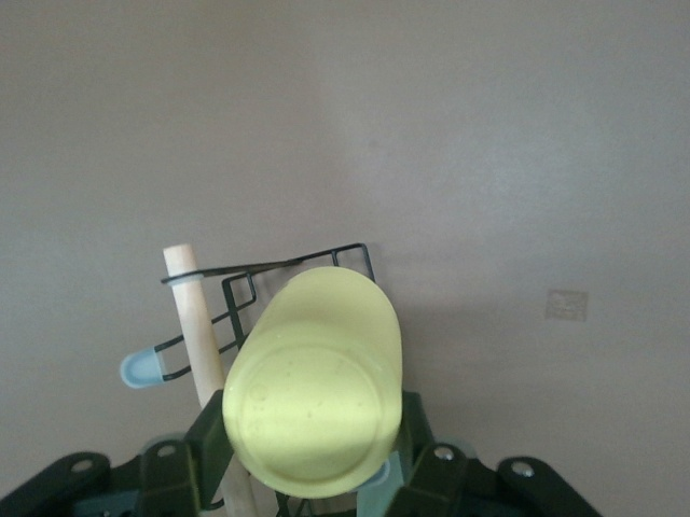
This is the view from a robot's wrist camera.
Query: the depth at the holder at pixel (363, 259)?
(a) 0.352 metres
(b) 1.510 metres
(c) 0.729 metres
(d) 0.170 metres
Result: (a) 0.352 metres
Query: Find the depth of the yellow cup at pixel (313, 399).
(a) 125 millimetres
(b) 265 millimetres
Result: (a) 125 millimetres
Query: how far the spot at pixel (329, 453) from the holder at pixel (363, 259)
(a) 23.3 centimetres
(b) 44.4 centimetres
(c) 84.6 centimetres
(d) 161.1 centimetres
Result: (a) 23.3 centimetres
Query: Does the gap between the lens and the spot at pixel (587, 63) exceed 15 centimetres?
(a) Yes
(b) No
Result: (a) Yes
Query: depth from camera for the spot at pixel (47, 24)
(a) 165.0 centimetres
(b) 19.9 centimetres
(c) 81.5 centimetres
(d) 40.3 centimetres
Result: (d) 40.3 centimetres
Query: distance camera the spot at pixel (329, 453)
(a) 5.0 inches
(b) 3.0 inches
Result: (a) 5.0 inches
